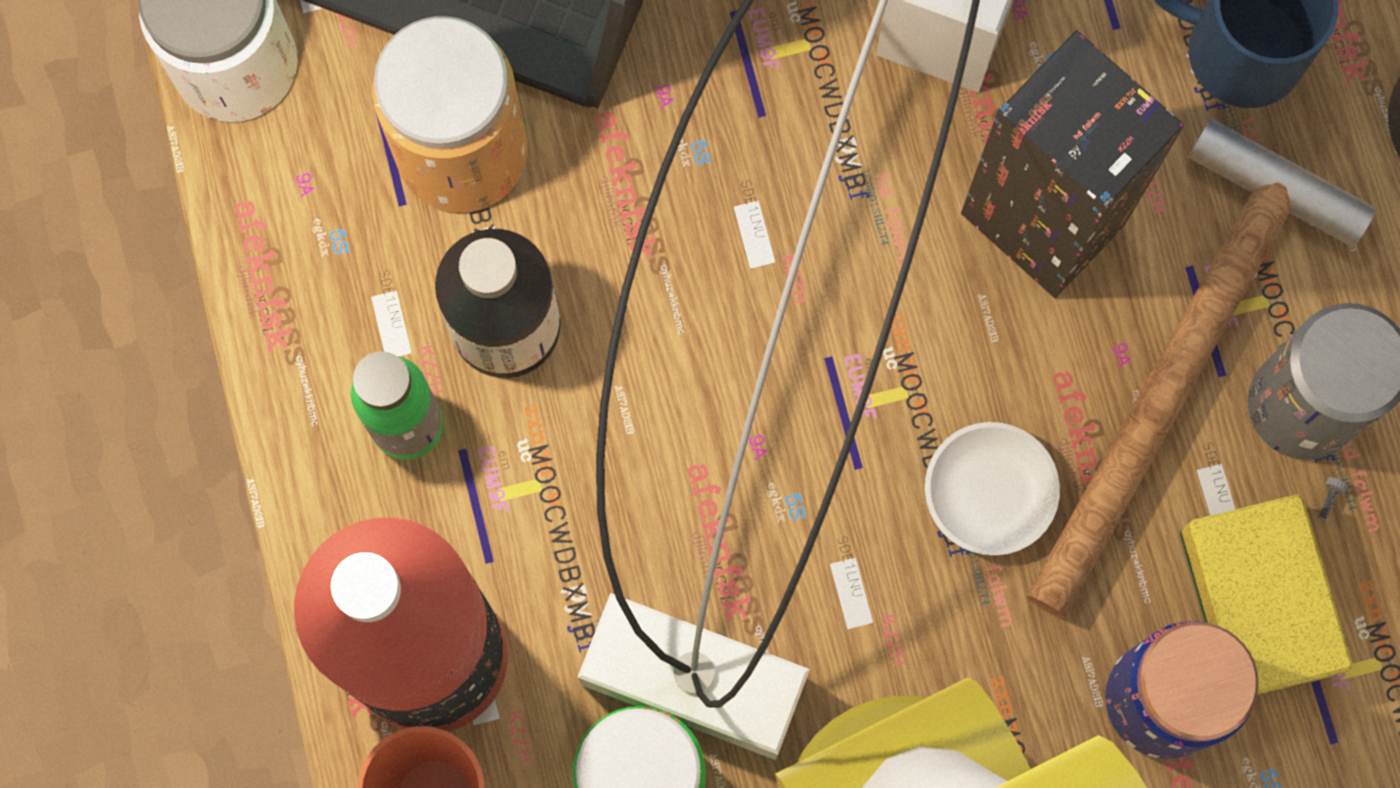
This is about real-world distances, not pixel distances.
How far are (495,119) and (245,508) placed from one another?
84.0cm

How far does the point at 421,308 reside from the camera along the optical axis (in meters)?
1.56

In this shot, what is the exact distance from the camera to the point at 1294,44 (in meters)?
1.59

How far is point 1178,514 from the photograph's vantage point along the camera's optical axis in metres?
1.53

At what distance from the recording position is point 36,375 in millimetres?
2227

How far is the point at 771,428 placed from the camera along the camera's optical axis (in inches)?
60.73

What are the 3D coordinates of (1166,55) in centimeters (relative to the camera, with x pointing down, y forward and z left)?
(-20.3, 158.9, -28.0)

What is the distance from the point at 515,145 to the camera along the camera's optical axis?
4.959ft

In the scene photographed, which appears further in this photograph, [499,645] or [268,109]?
[268,109]

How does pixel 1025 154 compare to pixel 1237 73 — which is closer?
pixel 1025 154

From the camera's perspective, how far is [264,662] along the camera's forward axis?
217.8cm

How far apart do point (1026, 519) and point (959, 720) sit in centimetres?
19.3

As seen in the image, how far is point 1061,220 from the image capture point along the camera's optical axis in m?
1.43

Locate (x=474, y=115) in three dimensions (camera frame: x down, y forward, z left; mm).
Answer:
(-151, 1438, 123)

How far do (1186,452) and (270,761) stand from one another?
36.52 inches

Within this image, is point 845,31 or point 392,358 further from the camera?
point 845,31

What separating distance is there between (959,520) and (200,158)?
49.8 cm
